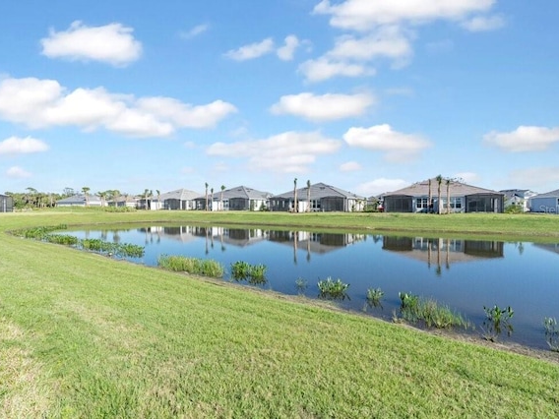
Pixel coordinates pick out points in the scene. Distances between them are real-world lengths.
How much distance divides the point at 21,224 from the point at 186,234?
55.9 ft

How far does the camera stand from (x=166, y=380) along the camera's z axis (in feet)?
17.7

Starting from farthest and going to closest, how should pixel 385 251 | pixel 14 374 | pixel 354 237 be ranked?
pixel 354 237 → pixel 385 251 → pixel 14 374

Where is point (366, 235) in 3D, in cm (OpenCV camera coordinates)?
(811, 244, 3711)

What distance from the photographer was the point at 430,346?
6.98 metres

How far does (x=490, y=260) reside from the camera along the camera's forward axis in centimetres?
2275

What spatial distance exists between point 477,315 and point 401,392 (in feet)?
25.4

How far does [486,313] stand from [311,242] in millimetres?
20999

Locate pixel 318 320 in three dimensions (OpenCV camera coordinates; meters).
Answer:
(0.84, 2.38, 8.56)

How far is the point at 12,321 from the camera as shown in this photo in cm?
696

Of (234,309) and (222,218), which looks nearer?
(234,309)

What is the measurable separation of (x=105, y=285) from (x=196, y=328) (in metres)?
4.56

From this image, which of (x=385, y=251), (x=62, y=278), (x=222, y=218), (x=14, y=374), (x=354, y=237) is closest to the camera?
(x=14, y=374)

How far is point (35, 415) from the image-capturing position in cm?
426

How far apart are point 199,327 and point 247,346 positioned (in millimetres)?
1383

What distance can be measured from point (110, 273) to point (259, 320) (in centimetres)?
718

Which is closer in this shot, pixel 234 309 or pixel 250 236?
pixel 234 309

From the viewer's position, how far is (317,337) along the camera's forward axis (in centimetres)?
725

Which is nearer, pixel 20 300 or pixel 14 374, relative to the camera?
pixel 14 374

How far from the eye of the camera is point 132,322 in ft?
25.1

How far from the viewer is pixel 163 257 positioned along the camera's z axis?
21.2 metres

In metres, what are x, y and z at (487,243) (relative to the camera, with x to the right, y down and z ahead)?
(16.04, 2.63, 30.73)

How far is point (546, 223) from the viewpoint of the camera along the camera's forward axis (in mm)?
37938
